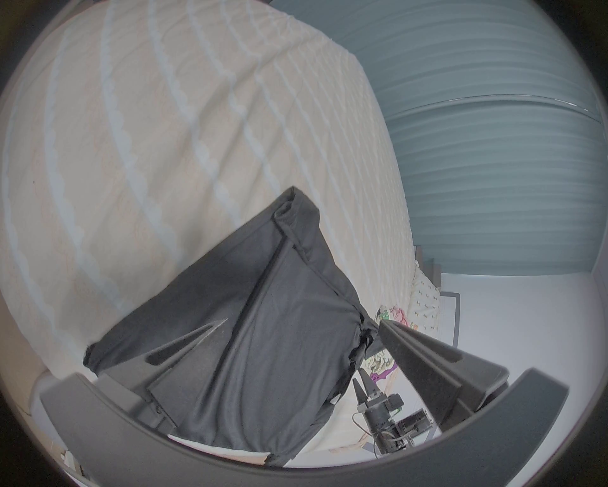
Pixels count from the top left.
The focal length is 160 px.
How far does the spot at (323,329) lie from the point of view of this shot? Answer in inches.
11.8 in
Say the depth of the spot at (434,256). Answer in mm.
1515 mm
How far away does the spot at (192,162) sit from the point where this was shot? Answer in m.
0.142 m
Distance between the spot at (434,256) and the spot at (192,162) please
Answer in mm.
2096 mm
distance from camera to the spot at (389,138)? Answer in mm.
832 mm
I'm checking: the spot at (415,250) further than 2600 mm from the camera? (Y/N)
N
